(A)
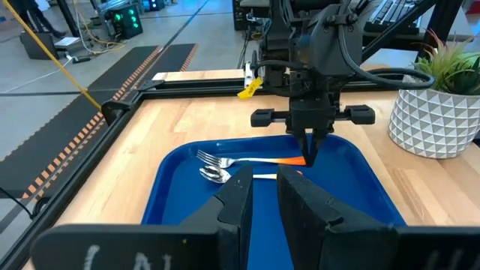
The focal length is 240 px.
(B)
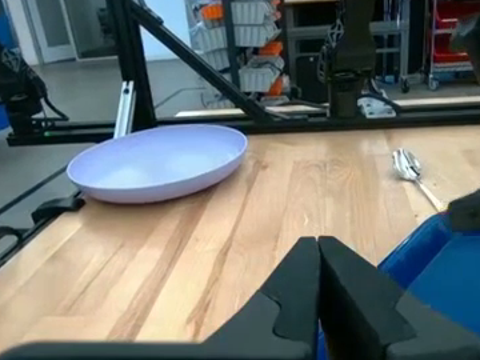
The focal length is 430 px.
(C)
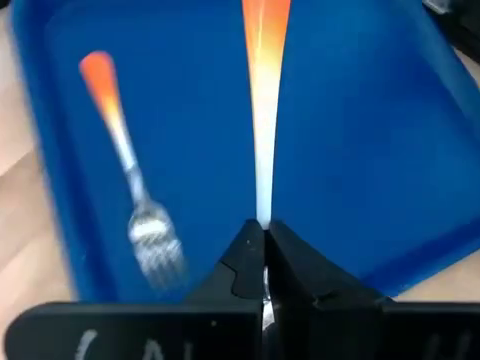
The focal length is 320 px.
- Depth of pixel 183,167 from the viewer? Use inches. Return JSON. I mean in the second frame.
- {"estimate_in": 23.6}
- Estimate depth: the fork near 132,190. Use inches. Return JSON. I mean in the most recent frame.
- {"estimate_in": 9.7}
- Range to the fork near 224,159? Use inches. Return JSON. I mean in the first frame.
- {"estimate_in": 17.6}
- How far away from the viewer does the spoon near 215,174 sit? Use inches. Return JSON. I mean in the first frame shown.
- {"estimate_in": 16.5}
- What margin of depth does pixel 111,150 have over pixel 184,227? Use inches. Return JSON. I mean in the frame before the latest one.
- {"estimate_in": 6.9}
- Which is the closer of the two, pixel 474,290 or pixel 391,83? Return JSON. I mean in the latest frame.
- {"estimate": "pixel 474,290"}
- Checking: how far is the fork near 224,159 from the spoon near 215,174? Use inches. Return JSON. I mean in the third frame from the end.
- {"estimate_in": 1.5}
